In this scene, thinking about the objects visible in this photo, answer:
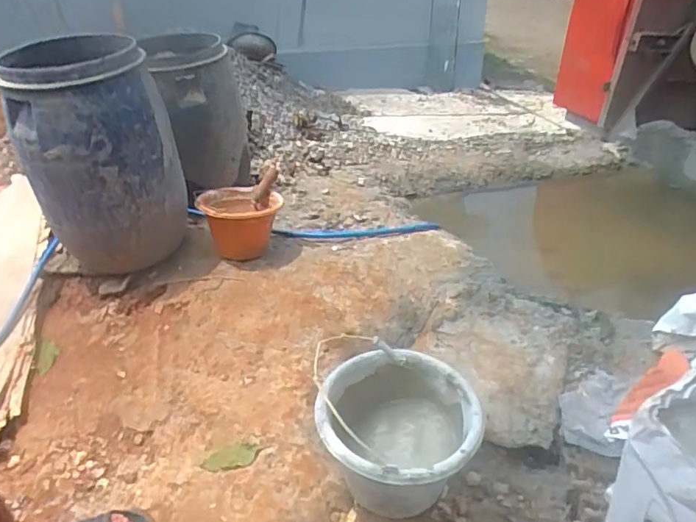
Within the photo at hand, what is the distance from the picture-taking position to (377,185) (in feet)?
7.070

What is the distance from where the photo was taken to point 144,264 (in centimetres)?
163.6

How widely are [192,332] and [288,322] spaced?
23.9cm

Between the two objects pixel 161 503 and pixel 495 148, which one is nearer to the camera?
pixel 161 503

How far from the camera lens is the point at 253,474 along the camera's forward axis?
3.508 feet

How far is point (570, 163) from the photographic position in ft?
8.410

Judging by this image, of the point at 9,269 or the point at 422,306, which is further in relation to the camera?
the point at 9,269

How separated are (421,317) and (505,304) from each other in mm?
218

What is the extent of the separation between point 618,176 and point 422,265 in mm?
1471

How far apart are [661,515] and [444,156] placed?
1908mm

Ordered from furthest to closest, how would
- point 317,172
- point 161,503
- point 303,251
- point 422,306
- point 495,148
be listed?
point 495,148
point 317,172
point 303,251
point 422,306
point 161,503

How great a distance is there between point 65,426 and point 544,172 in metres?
2.135

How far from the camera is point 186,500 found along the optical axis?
1053 millimetres

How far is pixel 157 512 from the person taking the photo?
3.380 ft

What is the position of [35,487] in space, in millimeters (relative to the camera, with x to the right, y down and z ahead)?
(-649, 470, 1151)

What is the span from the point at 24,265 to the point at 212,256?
59.0 cm

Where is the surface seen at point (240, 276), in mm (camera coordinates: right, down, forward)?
(-299, 40, 1510)

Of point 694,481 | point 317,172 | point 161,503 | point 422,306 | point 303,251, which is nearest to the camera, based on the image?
point 694,481

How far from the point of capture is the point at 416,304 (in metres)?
1.397

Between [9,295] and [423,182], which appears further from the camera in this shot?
[423,182]

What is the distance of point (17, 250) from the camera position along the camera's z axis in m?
1.675

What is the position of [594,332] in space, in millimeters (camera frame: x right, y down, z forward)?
(593, 171, 1317)

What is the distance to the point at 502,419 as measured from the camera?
1148 millimetres
